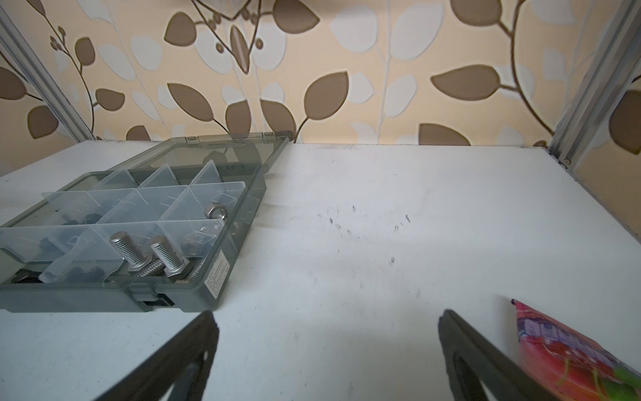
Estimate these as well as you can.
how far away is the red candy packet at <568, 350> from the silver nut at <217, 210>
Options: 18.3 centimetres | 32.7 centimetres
32.7 centimetres
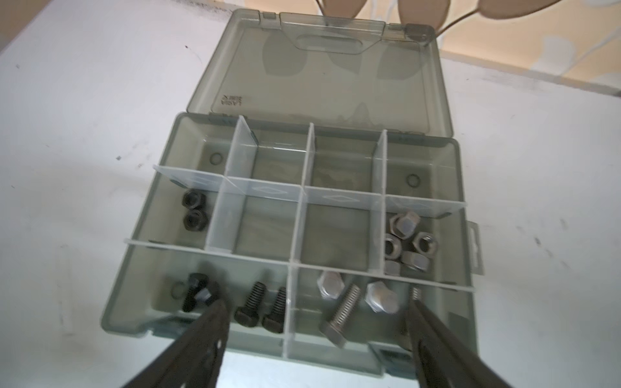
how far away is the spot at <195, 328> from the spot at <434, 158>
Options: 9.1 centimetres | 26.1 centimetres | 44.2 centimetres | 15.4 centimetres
26.1 centimetres
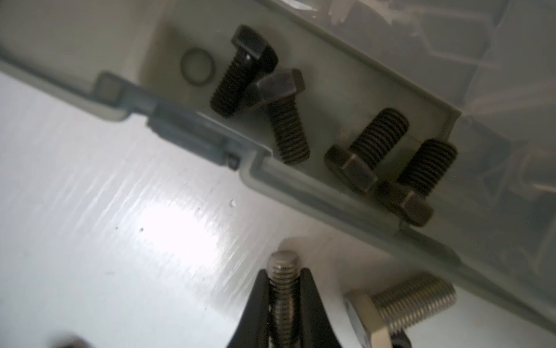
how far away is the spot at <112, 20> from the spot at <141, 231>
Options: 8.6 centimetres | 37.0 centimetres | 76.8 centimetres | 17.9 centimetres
8.6 centimetres
